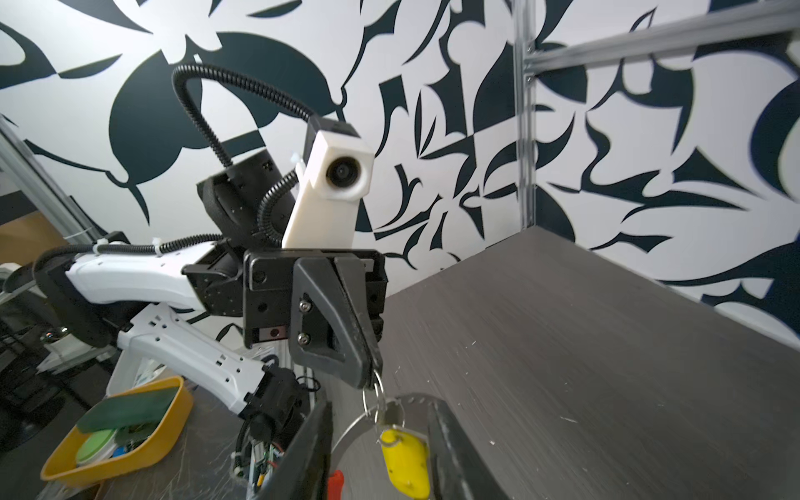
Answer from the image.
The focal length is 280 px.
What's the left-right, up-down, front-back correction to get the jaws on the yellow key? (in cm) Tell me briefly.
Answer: Estimate: 1.1 cm right, 4.2 cm down and 1.0 cm forward.
